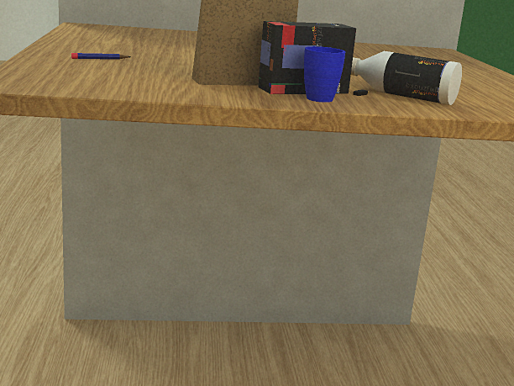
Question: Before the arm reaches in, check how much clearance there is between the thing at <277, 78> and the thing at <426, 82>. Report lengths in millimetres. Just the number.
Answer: 24

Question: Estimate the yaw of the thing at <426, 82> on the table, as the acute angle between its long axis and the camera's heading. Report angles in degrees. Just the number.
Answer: 60

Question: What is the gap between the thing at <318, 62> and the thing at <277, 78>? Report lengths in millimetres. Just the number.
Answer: 5

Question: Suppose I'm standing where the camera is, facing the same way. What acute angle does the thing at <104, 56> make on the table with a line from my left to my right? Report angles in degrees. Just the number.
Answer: 20

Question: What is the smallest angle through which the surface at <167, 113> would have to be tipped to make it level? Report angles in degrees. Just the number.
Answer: 90

